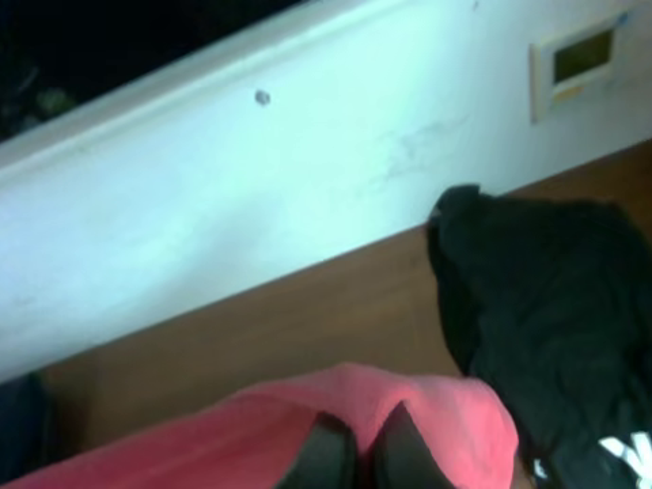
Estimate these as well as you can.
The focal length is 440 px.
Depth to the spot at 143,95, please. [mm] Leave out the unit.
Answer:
548
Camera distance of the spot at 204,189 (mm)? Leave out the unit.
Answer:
646
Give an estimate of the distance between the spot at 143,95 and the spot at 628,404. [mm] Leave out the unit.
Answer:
669
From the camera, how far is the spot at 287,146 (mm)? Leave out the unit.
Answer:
612
